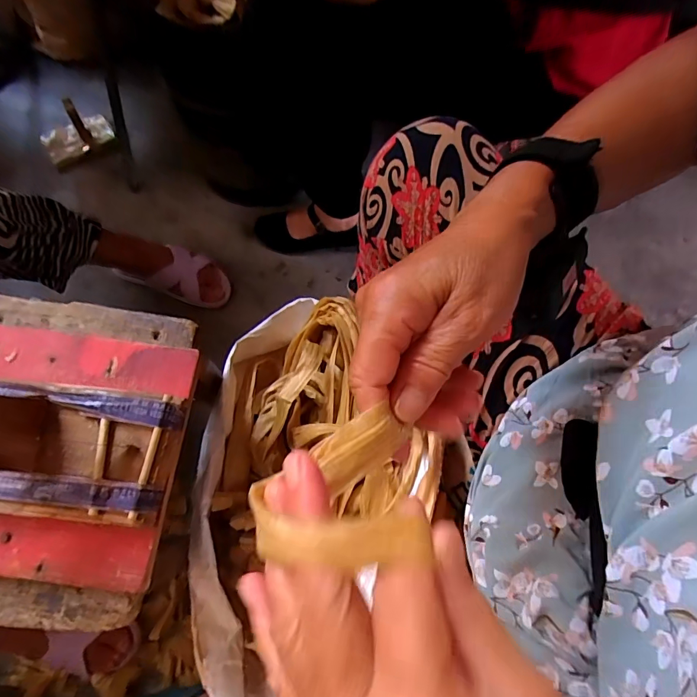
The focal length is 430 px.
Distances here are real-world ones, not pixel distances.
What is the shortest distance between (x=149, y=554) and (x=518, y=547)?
251 millimetres

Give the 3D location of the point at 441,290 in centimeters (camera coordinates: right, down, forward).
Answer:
(4.1, -2.6, 19.0)

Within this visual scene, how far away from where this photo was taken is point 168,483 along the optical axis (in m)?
0.297

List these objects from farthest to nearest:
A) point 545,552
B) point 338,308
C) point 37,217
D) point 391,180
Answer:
point 37,217
point 338,308
point 391,180
point 545,552

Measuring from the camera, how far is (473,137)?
0.391 metres

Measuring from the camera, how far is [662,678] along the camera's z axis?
8.31 inches

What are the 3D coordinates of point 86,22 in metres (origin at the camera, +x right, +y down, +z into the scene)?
(-0.433, -0.540, 0.706)

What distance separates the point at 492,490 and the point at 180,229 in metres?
0.761

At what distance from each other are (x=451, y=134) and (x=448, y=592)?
1.230ft

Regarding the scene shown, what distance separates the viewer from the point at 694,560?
21.5cm

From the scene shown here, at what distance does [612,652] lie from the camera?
0.803ft

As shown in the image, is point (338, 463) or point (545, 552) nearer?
point (338, 463)

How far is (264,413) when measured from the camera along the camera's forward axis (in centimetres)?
46.9

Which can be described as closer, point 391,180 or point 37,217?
point 391,180

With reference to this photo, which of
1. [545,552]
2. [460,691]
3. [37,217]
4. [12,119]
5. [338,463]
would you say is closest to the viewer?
[460,691]

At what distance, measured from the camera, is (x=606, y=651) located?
249mm

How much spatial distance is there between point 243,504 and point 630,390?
1.189 ft

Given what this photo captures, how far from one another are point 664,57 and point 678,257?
2.709 ft

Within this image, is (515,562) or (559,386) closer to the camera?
(515,562)

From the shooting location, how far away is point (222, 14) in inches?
20.17

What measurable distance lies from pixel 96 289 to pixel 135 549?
2.261 feet

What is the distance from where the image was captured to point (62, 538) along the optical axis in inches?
11.29

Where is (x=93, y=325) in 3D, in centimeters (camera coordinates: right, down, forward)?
(-20.6, -1.8, 34.5)
